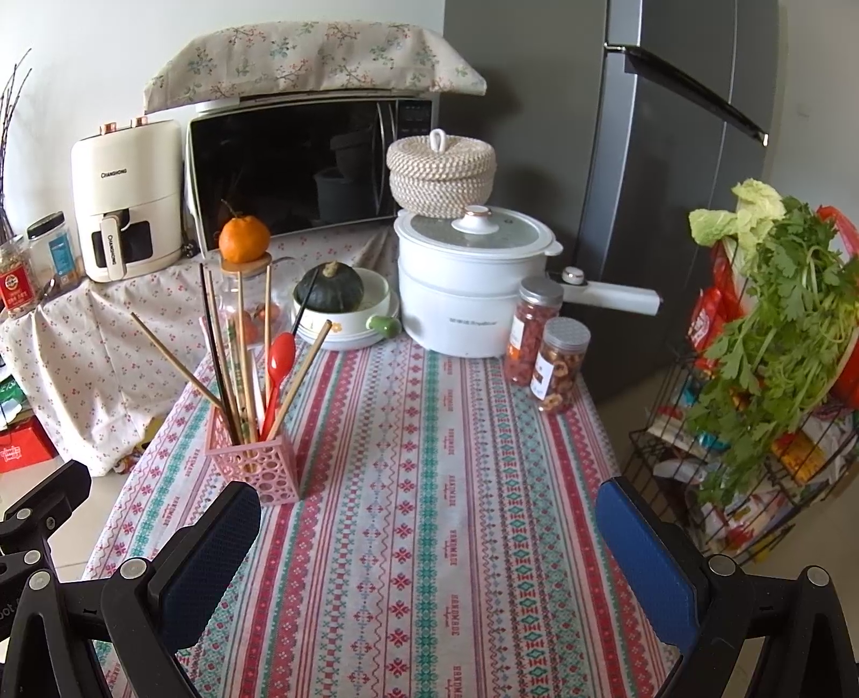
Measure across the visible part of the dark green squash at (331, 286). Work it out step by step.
True size: about 10.5 cm
Edge pixels: (296, 286), (363, 286)
Size in pixels = 363 - 296 = 67 px
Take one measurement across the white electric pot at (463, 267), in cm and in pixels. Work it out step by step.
True size: about 22.5 cm
Edge pixels: (475, 205), (488, 356)
Size in pixels = sqrt((488 - 475)^2 + (356 - 205)^2) = 152 px
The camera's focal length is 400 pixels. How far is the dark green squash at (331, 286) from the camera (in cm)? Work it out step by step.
Depth = focal length * true size / size in pixels = 400 * 10.5 / 67 = 62.7 cm
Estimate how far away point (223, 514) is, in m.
0.084
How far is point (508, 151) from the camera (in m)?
0.785
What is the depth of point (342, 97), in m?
0.578
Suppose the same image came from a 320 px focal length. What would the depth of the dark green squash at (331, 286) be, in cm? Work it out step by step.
Depth = focal length * true size / size in pixels = 320 * 10.5 / 67 = 50.1 cm
